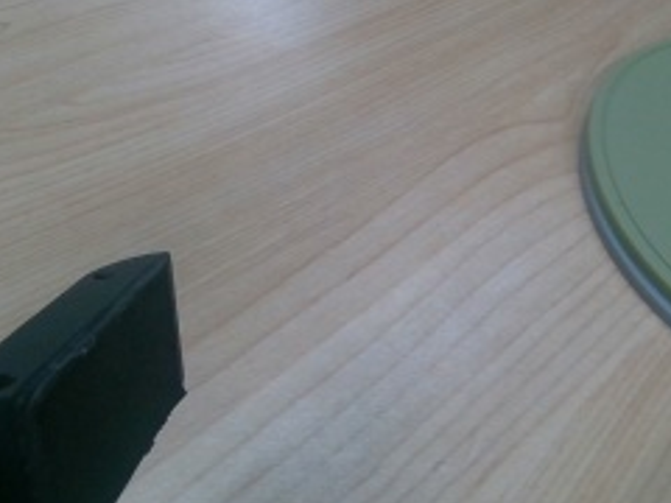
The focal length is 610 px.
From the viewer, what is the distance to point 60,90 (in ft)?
0.702

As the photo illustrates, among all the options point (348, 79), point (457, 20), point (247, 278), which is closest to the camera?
point (247, 278)

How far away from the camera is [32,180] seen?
7.58 inches

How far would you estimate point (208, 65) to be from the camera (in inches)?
8.83

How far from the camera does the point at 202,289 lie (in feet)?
0.571

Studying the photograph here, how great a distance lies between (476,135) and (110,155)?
0.123 m

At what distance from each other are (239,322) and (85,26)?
0.139 meters

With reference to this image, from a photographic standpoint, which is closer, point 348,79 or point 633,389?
point 633,389

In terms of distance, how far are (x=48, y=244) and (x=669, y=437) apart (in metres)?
0.180

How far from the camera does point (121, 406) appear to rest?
7.9 centimetres

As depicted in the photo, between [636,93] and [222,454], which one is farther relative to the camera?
[636,93]

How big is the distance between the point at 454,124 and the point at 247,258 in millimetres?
90

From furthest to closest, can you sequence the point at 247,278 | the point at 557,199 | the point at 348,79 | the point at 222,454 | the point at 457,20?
1. the point at 457,20
2. the point at 348,79
3. the point at 557,199
4. the point at 247,278
5. the point at 222,454

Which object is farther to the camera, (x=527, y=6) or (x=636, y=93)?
(x=527, y=6)

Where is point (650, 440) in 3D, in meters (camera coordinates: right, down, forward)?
(0.084, 0.050, 0.156)

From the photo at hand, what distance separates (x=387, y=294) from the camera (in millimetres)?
176

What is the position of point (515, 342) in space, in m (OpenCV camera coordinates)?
(0.051, 0.026, 0.169)

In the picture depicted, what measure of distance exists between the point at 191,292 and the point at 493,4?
0.591 ft

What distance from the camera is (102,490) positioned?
75 mm

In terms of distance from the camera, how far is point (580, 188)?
0.660ft

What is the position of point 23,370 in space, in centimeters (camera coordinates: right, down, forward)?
(-3.2, 1.2, 6.6)

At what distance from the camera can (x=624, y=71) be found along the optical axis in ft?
0.727

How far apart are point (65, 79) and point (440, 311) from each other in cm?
15.2
